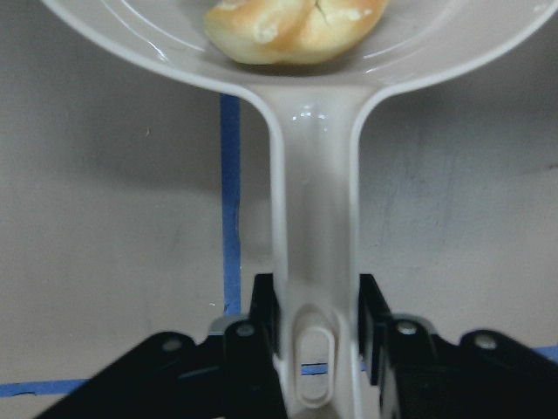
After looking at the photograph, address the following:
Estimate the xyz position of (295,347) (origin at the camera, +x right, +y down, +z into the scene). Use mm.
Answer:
(4, 50, 144)

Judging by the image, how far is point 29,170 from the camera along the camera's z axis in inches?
8.09

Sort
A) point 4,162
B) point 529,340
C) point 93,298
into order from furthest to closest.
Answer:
point 529,340
point 93,298
point 4,162

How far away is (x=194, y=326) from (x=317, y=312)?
119mm

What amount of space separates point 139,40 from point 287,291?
0.109 m

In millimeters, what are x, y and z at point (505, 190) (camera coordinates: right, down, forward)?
(134, -11, 243)

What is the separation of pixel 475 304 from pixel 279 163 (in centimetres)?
19.1

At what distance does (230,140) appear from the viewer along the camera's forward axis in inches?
8.46

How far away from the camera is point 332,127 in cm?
14.3

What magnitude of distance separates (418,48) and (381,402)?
13.9cm

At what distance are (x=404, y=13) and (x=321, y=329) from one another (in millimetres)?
136

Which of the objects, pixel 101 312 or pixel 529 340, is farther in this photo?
pixel 529 340

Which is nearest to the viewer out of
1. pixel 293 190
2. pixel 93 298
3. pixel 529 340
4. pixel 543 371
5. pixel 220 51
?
pixel 543 371

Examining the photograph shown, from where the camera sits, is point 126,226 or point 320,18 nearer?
point 320,18

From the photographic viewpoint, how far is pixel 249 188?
223 mm

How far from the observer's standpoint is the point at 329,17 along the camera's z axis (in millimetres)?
153

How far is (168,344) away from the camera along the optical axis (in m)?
0.099

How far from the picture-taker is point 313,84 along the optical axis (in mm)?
148

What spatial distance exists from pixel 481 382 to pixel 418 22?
14.5 cm

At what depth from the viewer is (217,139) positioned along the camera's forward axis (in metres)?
0.214

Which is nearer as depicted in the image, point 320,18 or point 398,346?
point 398,346

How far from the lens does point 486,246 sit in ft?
0.822

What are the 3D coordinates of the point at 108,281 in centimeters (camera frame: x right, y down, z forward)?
(-9.8, 4.1, 22.6)
